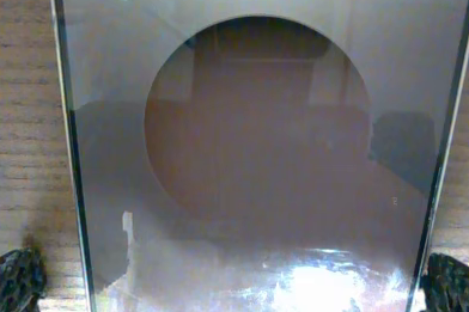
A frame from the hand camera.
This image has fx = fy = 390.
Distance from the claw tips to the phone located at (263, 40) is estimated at 6 cm.
